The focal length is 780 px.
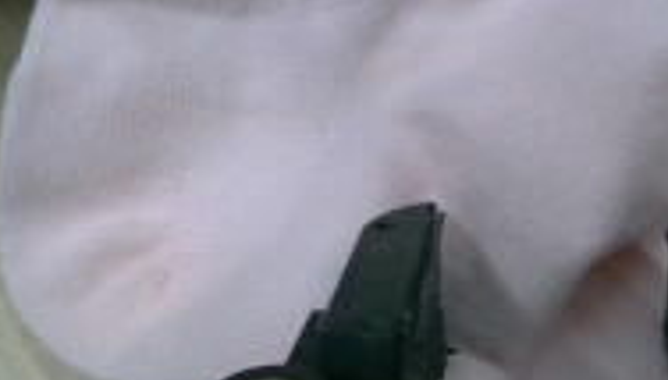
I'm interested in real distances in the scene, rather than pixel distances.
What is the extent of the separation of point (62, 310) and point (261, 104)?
38mm

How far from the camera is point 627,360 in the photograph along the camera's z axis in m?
0.105

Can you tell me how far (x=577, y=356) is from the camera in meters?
0.107

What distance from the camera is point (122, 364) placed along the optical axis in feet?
0.349

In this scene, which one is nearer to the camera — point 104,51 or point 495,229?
point 495,229

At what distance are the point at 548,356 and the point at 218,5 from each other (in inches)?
2.66

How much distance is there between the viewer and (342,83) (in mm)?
101

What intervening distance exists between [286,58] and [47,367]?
6.4 cm

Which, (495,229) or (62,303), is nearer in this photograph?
(495,229)

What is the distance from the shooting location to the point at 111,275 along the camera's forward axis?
0.106 meters

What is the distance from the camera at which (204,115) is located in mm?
104

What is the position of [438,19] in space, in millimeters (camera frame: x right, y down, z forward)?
(14, -22, 99)

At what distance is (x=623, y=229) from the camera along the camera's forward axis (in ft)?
0.279

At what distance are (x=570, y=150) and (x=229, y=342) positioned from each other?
4.8cm

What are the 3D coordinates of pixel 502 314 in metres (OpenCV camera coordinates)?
(0.020, 0.014, 0.088)

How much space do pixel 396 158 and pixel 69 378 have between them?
0.066 meters

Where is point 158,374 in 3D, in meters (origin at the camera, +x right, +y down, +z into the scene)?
(-0.021, 0.023, 0.100)

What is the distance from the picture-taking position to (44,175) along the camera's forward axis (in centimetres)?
10.5

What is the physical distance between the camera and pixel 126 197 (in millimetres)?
106
